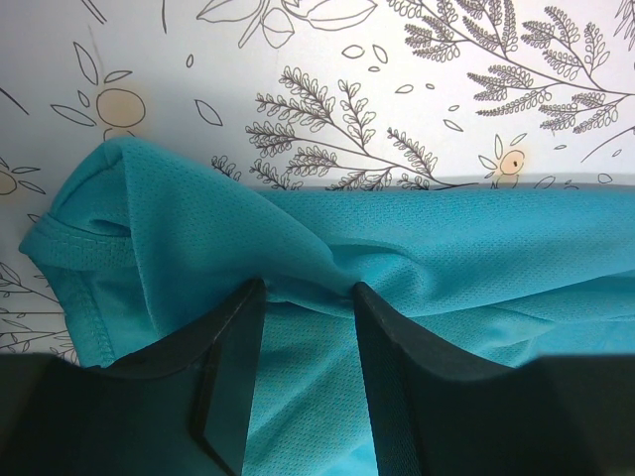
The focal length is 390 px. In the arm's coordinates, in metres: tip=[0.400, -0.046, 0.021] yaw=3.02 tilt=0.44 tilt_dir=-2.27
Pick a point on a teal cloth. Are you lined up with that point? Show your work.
Teal cloth: pixel (519, 275)
Where the gripper would land: (306, 288)
Offset right in the image ≈ 0.086 m
Offset up in the image ≈ 0.000 m
Image right, in the arm's axes = (cos(yaw), sin(yaw)) = (cos(3.02), sin(3.02)) = (-0.993, 0.121)
Image up, in the arm's axes = (-sin(yaw), cos(yaw)) = (-0.121, -0.993)
Move = offset right * image right + offset up * image up = 0.086 * (-0.993, 0.121) + 0.000 * (-0.121, -0.993) = (-0.085, 0.010) m
Target = tip + move = (0.400, -0.046) + (-0.085, 0.010) = (0.315, -0.036) m
Distance to move = sqrt((-0.085)^2 + 0.010^2) = 0.086 m
Lined up (within 0.02 m)? 0.086 >= 0.02, so no
